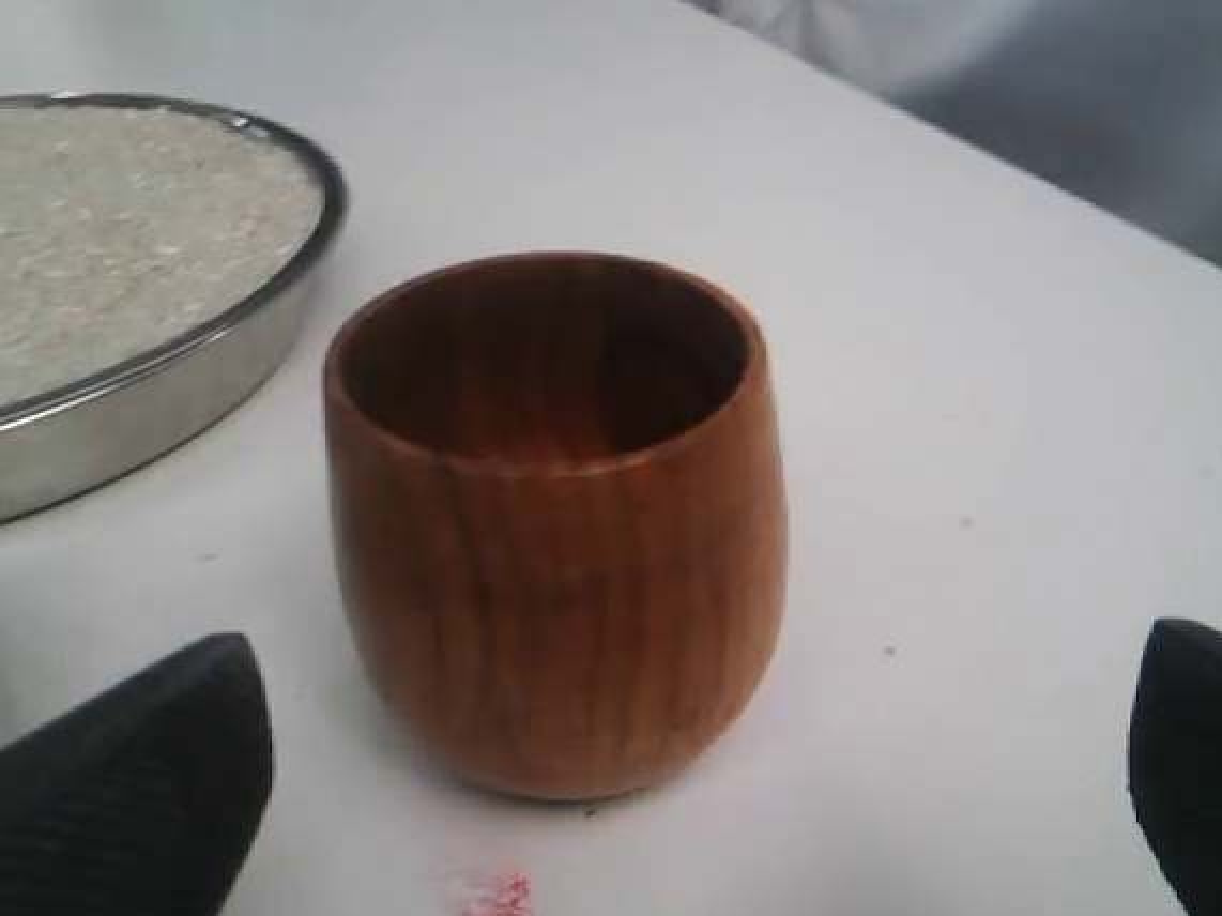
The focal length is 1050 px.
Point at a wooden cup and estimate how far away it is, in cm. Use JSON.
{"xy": [553, 448], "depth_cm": 20.1}
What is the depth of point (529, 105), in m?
0.475
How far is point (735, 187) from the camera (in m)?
0.408
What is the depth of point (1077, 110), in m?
0.608
